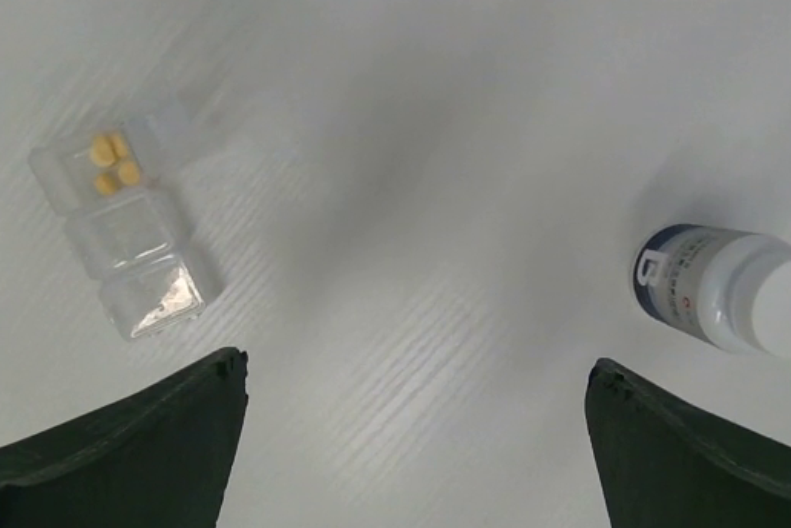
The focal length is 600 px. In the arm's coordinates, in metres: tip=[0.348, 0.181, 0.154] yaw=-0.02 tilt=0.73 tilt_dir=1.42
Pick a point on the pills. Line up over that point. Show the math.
Pills: at (123, 169)
Going straight down, the gripper lands at: (381, 290)
Gap right in the image ≈ -0.111 m
Gap up in the image ≈ 0.054 m
Image right, in the arm's axes = (cos(yaw), sin(yaw)) = (cos(-0.02), sin(-0.02)) = (1.000, -0.020)
Image up, in the arm's axes = (-sin(yaw), cos(yaw)) = (0.020, 1.000)
Move = gap right * image right + gap up * image up = -0.111 * (1.000, -0.020) + 0.054 * (0.020, 1.000) = (-0.110, 0.056) m
New position = tip + move = (0.348, 0.181) + (-0.110, 0.056) = (0.238, 0.237) m
Length of the move = sqrt((-0.110)^2 + 0.056^2) = 0.123 m
Already lined up (within 0.02 m)? 0.123 >= 0.02, so no
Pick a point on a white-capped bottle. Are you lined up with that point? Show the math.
White-capped bottle: at (735, 287)
Going straight down, the gripper lands at: (381, 290)
Gap right in the image ≈ 0.130 m
Gap up in the image ≈ 0.011 m
Image right, in the arm's axes = (cos(yaw), sin(yaw)) = (cos(-0.02), sin(-0.02)) = (1.000, -0.020)
Image up, in the arm's axes = (-sin(yaw), cos(yaw)) = (0.020, 1.000)
Move = gap right * image right + gap up * image up = 0.130 * (1.000, -0.020) + 0.011 * (0.020, 1.000) = (0.130, 0.008) m
New position = tip + move = (0.348, 0.181) + (0.130, 0.008) = (0.478, 0.189) m
Length of the move = sqrt(0.130^2 + 0.008^2) = 0.130 m
Lined up (within 0.02 m)? 0.130 >= 0.02, so no
